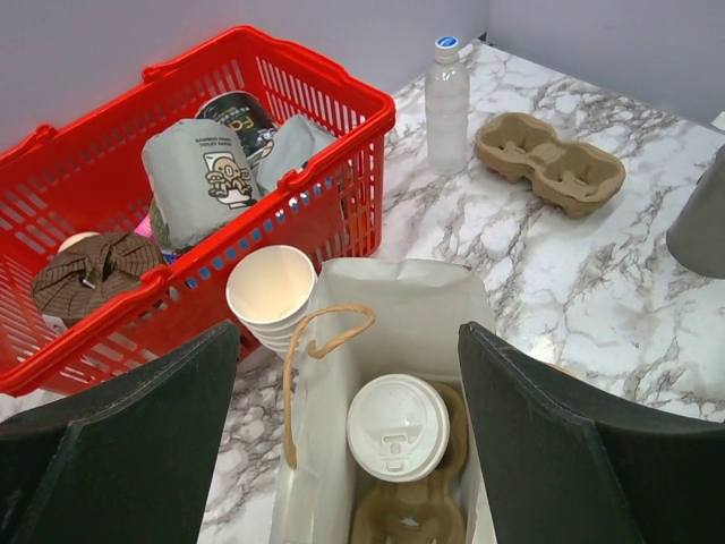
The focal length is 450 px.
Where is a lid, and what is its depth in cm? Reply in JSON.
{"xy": [399, 425], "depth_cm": 37.6}
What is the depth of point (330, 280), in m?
0.33
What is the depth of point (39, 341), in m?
0.44
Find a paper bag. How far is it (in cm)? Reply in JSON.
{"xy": [419, 300], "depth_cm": 33.6}
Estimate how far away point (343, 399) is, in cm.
38.5
